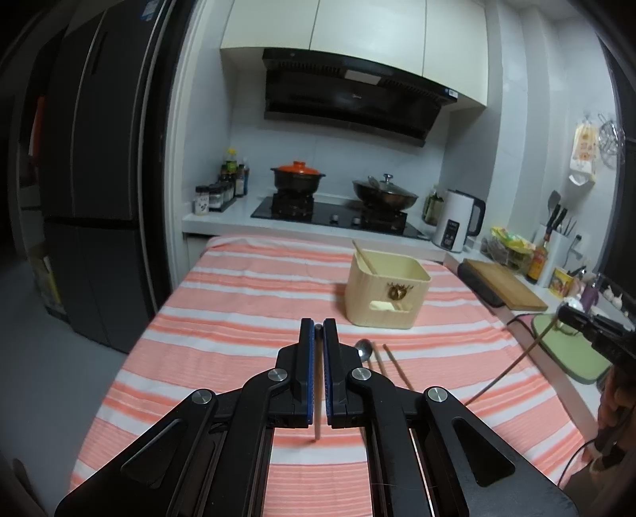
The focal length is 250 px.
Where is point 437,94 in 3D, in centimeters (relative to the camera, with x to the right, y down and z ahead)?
(55.1, -76.3, 82.0)

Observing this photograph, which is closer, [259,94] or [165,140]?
[165,140]

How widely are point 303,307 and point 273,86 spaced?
3.393ft

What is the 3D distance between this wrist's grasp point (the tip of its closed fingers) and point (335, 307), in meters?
0.43

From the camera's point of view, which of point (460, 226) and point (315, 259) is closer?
point (315, 259)

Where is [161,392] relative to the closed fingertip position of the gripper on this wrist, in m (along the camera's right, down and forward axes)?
(-0.227, 0.156, 0.142)

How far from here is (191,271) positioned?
595mm

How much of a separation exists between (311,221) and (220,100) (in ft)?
2.40

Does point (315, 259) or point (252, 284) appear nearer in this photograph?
point (252, 284)

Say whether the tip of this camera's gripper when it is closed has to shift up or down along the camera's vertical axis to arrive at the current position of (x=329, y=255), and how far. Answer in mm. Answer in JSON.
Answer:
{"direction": "up", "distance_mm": 58}

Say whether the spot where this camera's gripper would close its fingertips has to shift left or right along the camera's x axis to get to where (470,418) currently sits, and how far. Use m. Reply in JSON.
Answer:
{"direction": "right", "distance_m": 0.044}

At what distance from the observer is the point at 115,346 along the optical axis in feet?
3.25

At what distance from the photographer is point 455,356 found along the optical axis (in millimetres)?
432

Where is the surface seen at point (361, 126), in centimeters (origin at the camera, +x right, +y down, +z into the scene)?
(25.3, -75.7, 120.0)

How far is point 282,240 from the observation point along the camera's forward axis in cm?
80.7

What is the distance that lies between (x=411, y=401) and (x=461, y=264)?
2.841ft

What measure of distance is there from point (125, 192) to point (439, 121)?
65.17 inches

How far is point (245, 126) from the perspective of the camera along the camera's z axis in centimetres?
116.9

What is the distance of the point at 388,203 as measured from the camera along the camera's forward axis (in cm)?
101.4

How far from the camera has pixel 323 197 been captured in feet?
4.46

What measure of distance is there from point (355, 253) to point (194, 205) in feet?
2.31

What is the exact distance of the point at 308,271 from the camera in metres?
0.69

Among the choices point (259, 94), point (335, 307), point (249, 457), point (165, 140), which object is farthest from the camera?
point (259, 94)

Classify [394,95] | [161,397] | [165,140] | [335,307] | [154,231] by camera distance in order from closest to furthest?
[161,397], [335,307], [165,140], [154,231], [394,95]

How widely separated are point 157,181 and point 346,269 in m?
0.69

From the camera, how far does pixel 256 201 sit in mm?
1165

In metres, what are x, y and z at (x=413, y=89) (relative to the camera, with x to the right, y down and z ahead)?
(0.444, -0.790, 0.847)
